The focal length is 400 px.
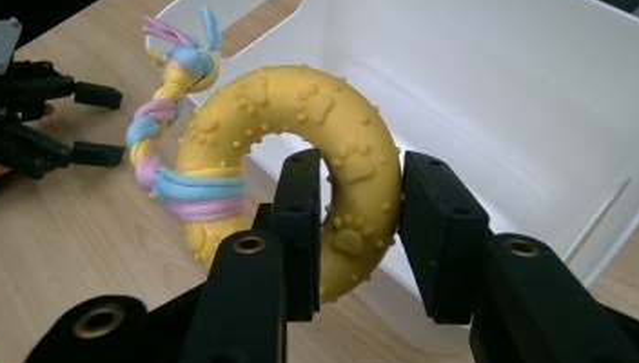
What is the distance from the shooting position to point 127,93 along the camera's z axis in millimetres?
418

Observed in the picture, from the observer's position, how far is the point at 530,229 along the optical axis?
286mm

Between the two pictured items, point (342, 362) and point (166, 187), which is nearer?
point (166, 187)

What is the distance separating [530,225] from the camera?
0.941 feet

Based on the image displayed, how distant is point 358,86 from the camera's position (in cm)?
36.6

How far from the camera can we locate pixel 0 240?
35.0 centimetres

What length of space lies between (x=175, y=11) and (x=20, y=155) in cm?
17.7

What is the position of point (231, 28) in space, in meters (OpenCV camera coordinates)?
(-0.099, -0.173, 0.441)

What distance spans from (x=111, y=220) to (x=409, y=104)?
10.95 inches

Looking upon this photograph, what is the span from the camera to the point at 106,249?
13.11 inches

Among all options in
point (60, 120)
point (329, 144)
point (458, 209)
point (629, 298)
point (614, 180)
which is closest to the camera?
point (458, 209)

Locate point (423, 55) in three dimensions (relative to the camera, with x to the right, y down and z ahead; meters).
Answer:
(0.085, -0.102, 0.314)

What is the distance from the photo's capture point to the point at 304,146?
1.145 feet

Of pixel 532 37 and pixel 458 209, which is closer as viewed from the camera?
pixel 458 209

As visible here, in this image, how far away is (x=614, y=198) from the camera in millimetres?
205

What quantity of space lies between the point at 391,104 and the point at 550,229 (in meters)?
0.162

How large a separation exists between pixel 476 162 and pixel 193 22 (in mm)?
233

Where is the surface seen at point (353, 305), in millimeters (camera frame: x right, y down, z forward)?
(24, 89, 285)

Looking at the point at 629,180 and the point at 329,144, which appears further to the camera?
the point at 629,180

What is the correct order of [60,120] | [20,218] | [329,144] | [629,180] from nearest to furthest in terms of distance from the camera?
[329,144] < [629,180] < [20,218] < [60,120]

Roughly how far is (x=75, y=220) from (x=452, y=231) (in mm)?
366

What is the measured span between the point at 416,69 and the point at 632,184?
190mm

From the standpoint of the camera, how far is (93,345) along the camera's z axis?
0.182ft
